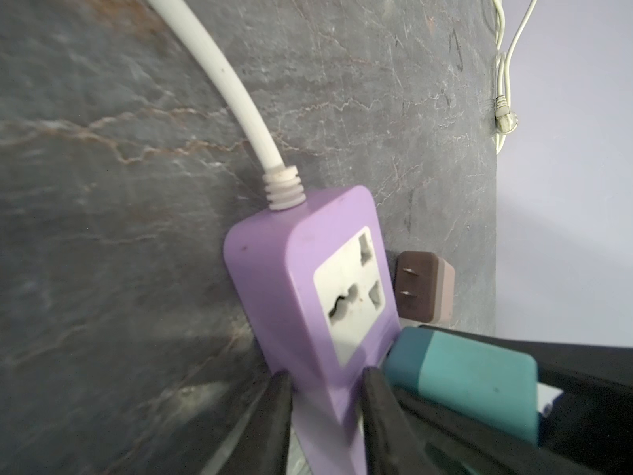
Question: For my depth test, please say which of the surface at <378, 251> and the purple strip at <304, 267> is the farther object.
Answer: The surface at <378, 251>.

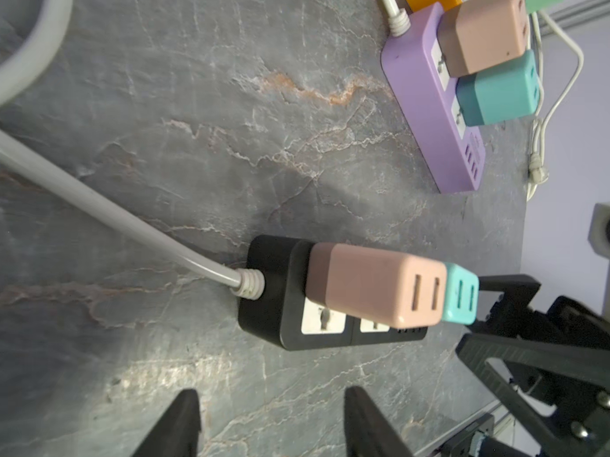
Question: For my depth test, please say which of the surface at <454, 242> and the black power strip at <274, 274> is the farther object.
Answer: The surface at <454, 242>.

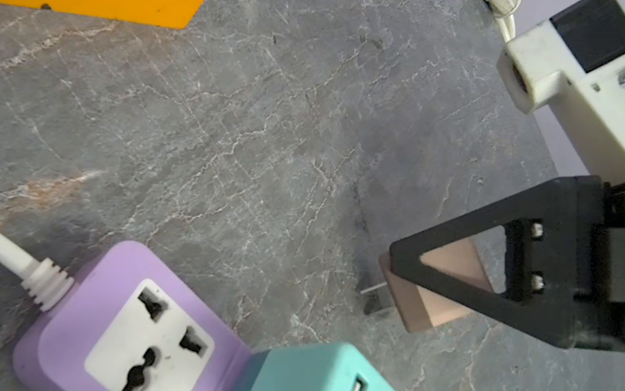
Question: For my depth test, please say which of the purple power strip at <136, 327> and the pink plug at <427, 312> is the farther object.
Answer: The pink plug.

